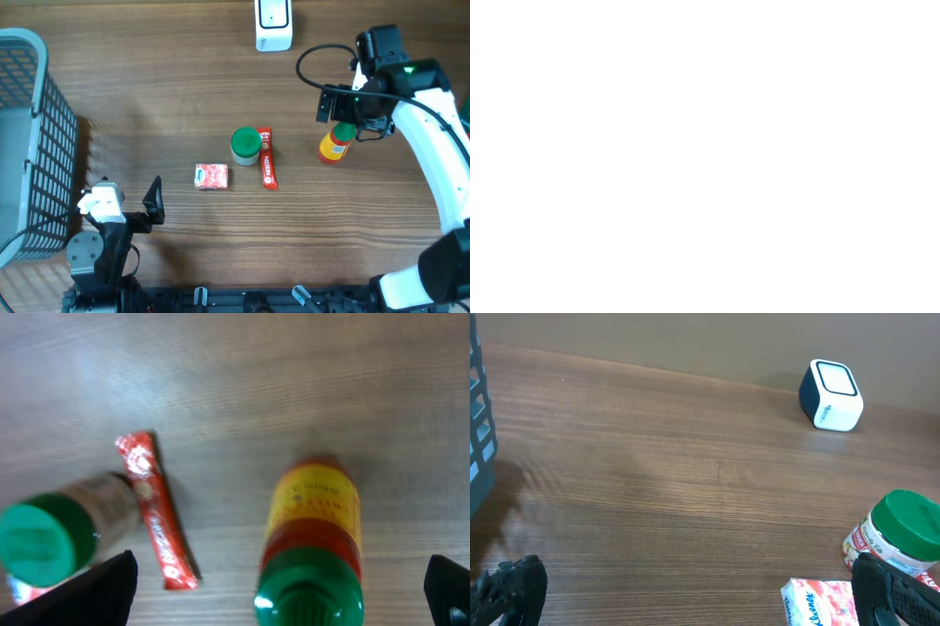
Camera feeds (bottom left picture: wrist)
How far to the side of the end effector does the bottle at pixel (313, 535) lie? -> 0.5 in right.
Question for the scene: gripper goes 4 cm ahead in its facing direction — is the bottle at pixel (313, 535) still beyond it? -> No.
